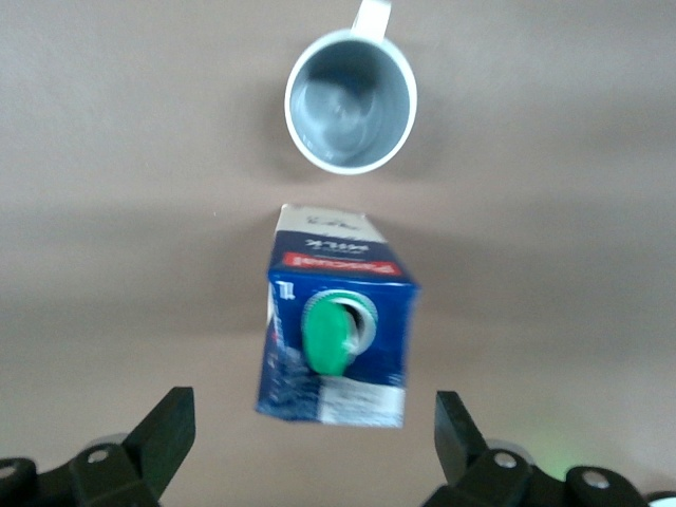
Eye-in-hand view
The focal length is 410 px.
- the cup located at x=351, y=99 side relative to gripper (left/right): Right
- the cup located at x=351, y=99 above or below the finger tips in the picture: Above
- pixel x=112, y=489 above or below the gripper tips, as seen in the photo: Below
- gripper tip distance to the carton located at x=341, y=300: 4.7 cm
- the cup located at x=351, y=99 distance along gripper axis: 18.9 cm
